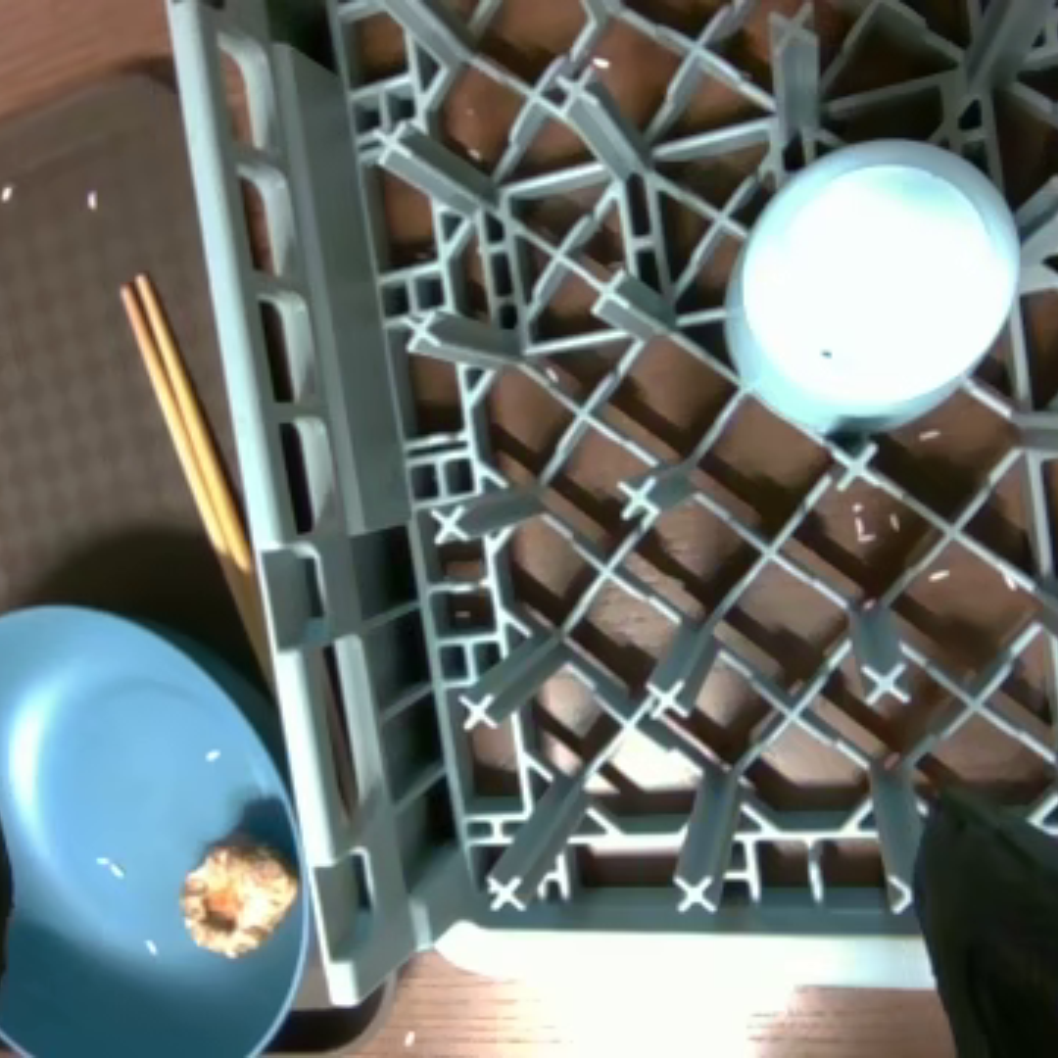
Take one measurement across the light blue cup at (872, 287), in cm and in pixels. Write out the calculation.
Actual size ≈ 5.7 cm
Edges: (761, 214), (979, 359)
Apparent size = √((979 − 761)² + (359 − 214)²) = 262 px
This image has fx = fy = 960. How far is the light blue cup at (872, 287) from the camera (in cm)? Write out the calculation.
Depth = focal length × actual size ÷ apparent size = 960 × 5.7 ÷ 262 = 20.9 cm
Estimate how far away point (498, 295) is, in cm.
33.2
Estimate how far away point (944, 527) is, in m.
0.285
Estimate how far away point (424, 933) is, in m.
0.321
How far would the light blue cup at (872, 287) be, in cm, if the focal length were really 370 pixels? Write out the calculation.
Depth = focal length × actual size ÷ apparent size = 370 × 5.7 ÷ 262 = 8.0 cm
